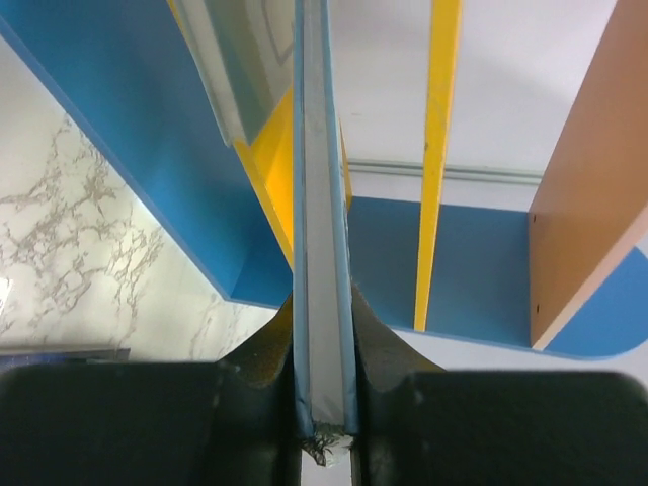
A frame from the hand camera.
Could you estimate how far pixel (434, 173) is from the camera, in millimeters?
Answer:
256 mm
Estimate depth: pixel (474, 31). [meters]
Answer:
0.587 m
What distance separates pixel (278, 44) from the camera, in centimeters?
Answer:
24.4 cm
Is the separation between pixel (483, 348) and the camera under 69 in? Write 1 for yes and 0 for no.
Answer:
1
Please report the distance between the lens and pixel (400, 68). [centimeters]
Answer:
68.9 cm
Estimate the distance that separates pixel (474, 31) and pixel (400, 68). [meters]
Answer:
0.138 m
